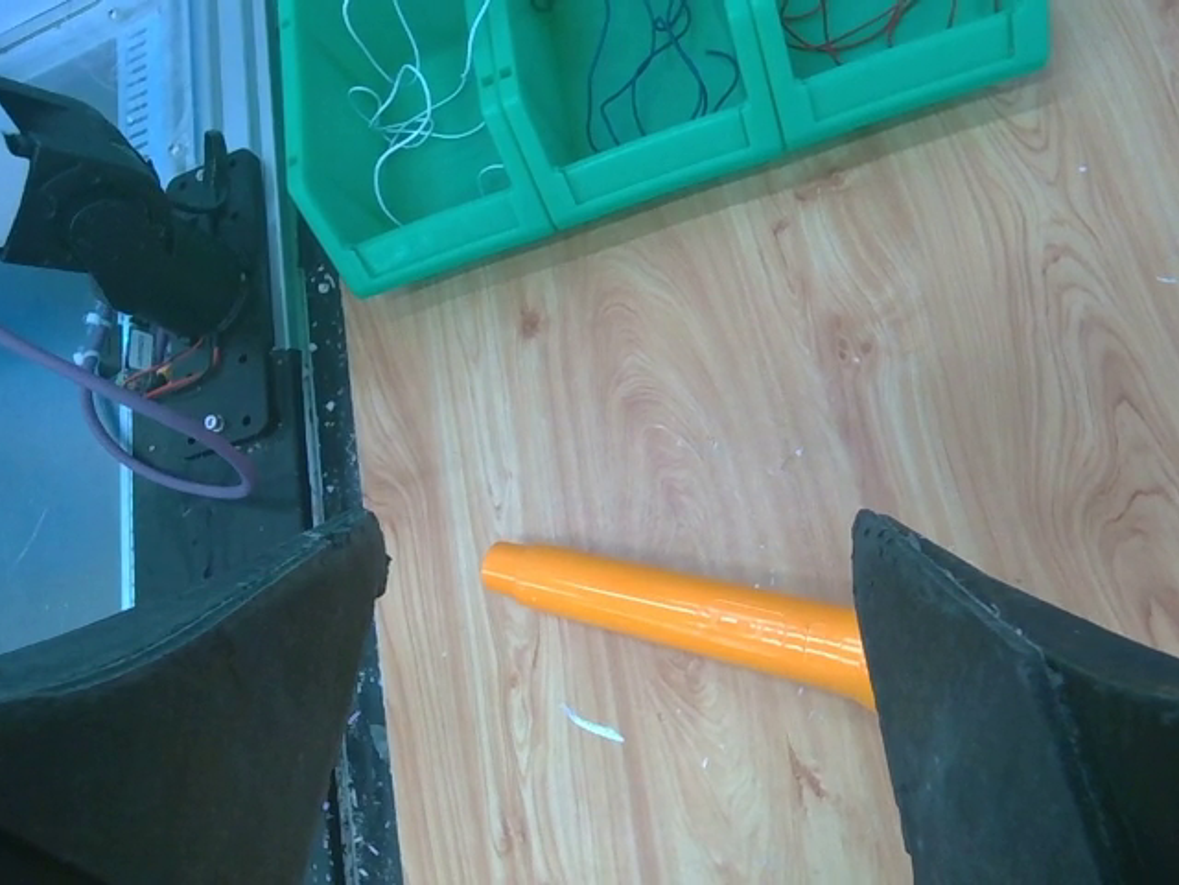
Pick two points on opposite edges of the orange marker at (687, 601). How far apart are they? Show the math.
Real size ≈ 3.1 cm
Edge pixels: (675, 646), (695, 577)
Size in the image = √((695 − 675)² + (646 − 577)²) = 72 px
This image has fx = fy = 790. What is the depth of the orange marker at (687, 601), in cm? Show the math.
Depth = focal length × real size ÷ size in the image = 790 × 3.1 ÷ 72 = 34.0 cm
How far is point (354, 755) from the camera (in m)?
0.412
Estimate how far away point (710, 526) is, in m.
0.377
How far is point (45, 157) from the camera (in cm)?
34.8
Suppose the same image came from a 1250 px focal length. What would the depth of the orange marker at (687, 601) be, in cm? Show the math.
Depth = focal length × real size ÷ size in the image = 1250 × 3.1 ÷ 72 = 53.8 cm
